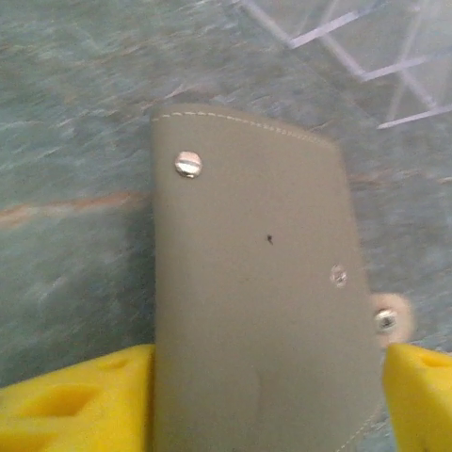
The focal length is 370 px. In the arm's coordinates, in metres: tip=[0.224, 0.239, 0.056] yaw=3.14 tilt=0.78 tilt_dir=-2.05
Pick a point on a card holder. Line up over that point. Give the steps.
Card holder: at (250, 264)
Going straight down, the gripper lands at: (265, 358)
Gap right in the image: about -0.003 m
Gap up in the image: about 0.026 m
Image right, in the arm's axes = (cos(yaw), sin(yaw)) = (cos(3.14), sin(3.14)) = (-1.000, 0.002)
Image up, in the arm's axes = (-sin(yaw), cos(yaw)) = (-0.002, -1.000)
Move = gap right * image right + gap up * image up = -0.003 * (-1.000, 0.002) + 0.026 * (-0.002, -1.000) = (0.003, -0.026) m
Goal = tip + move = (0.224, 0.239) + (0.003, -0.026) = (0.227, 0.213) m
Length of the move = sqrt(0.003^2 + (-0.026)^2) = 0.026 m
Lined up to begin with (within 0.02 m)? 0.026 >= 0.02, so no
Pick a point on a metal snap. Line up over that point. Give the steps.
Metal snap: at (187, 165)
Going straight down, the gripper lands at: (265, 358)
Gap right in the image: about -0.023 m
Gap up in the image: about 0.051 m
Image right, in the arm's axes = (cos(yaw), sin(yaw)) = (cos(3.14), sin(3.14)) = (-1.000, 0.002)
Image up, in the arm's axes = (-sin(yaw), cos(yaw)) = (-0.002, -1.000)
Move = gap right * image right + gap up * image up = -0.023 * (-1.000, 0.002) + 0.051 * (-0.002, -1.000) = (0.023, -0.051) m
Goal = tip + move = (0.224, 0.239) + (0.023, -0.051) = (0.247, 0.188) m
Length of the move = sqrt(0.023^2 + (-0.051)^2) = 0.056 m
Lined up to begin with (within 0.02 m)? 0.056 >= 0.02, so no
